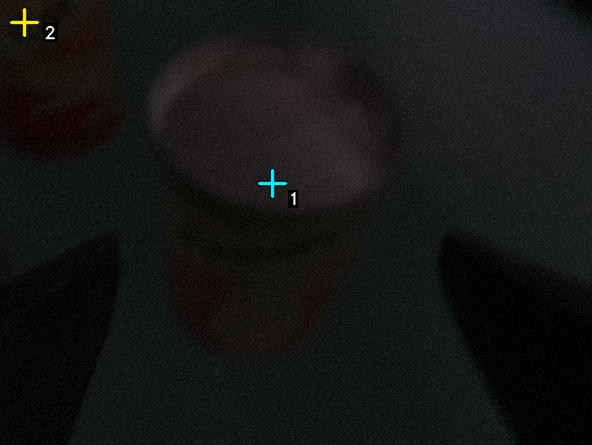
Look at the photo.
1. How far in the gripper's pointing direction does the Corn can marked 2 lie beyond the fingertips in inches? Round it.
Approximately 3 inches.
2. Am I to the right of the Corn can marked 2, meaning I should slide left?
Yep.
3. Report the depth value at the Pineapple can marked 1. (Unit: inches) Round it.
It's about 4 inches away.
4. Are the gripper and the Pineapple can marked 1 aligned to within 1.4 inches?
Yep.
